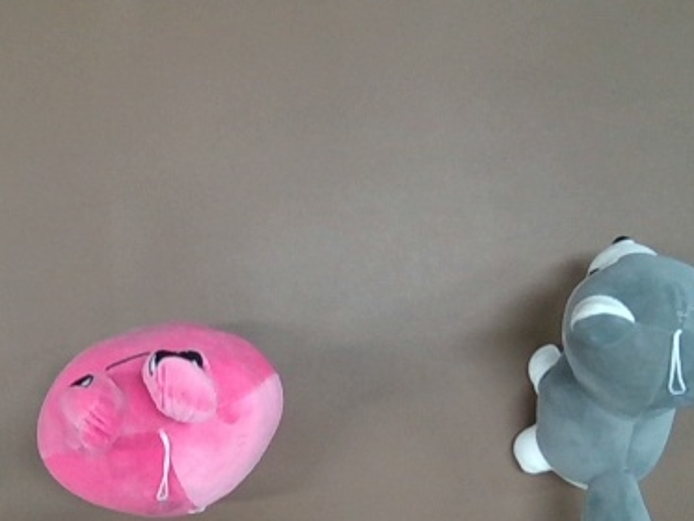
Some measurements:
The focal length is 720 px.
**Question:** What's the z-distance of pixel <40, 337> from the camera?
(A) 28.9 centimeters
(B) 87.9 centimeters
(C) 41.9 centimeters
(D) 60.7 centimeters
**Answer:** (D)

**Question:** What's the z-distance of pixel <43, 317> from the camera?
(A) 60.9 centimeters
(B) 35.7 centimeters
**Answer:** (A)

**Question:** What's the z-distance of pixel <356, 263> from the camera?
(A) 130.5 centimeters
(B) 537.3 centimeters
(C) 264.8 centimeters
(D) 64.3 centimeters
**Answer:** (D)

